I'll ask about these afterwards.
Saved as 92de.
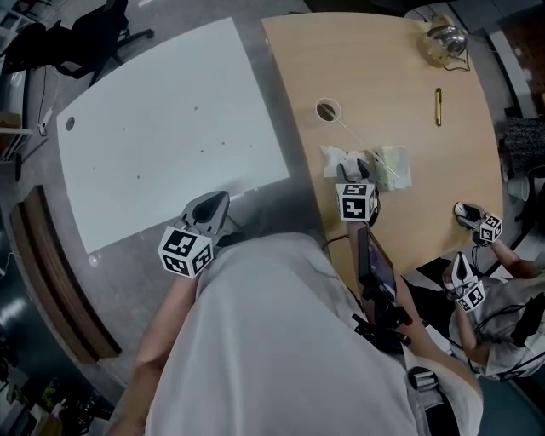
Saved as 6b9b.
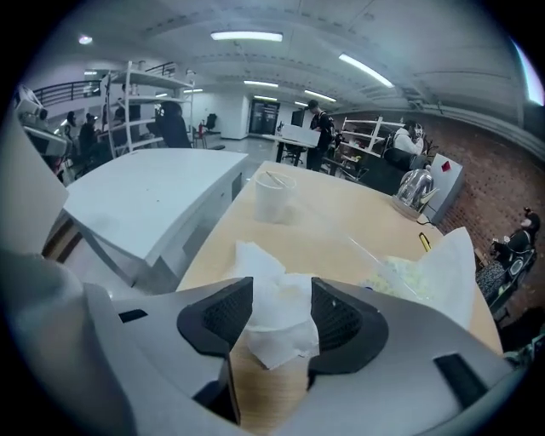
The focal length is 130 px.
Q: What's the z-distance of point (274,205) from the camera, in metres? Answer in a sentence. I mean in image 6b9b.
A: Point (274,205) has a depth from the camera of 0.205 meters.
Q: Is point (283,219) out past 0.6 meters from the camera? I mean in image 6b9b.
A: no
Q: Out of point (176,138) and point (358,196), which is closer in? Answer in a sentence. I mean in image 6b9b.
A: Between point (176,138) and point (358,196), the one more in the foreground is point (358,196).
